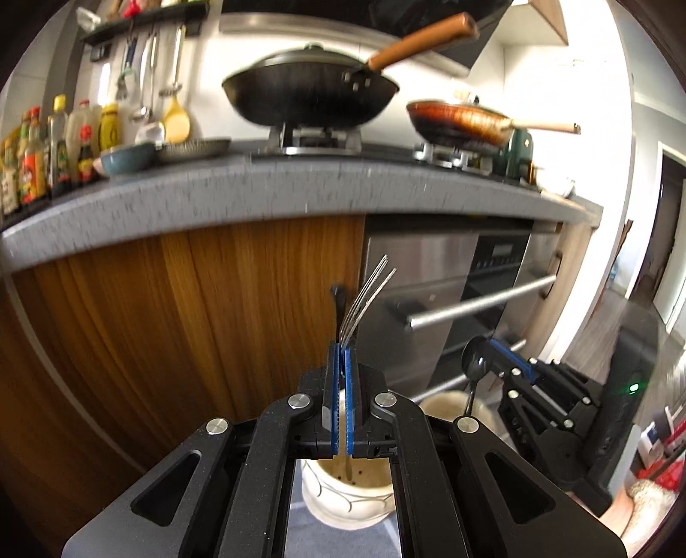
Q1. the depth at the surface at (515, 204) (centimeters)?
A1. 33.7 cm.

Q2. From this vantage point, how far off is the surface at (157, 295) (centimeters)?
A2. 22.6 cm from the camera.

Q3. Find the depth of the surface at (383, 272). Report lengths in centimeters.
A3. Its depth is about 33.1 cm.

